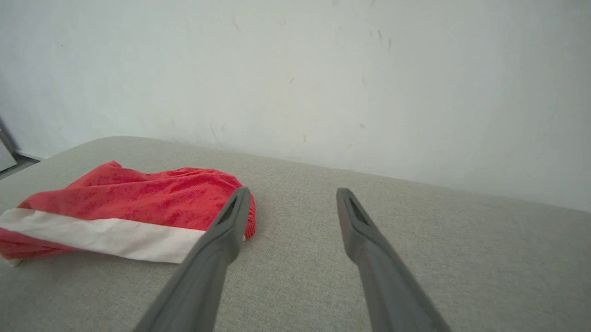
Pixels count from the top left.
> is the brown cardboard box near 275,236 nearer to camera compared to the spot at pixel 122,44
not in this picture
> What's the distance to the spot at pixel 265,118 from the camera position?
54.9 cm
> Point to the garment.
129,207
